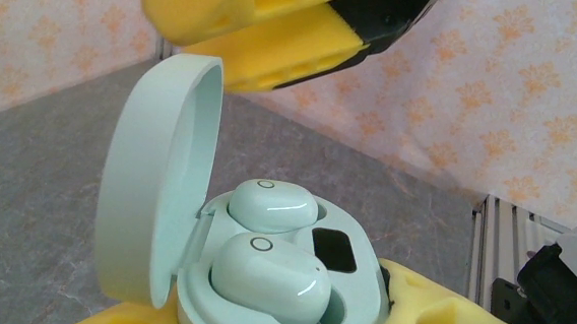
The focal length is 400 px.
Query: Judging by the image, which way, down or up, should the earbud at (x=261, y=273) go to reach the lid?
Result: up
Query: To get the charging case at (x=171, y=104) over to the earbud, would it have to go right or left in the image?
Result: right
Query: In the picture, is the lid further left or further right than the earbud?
Result: left
Query: Is the earbud less than 3cm in width?
Result: yes
Query: From the earbud, is the charging case at (x=171, y=104) down or up in the frame?
Result: up
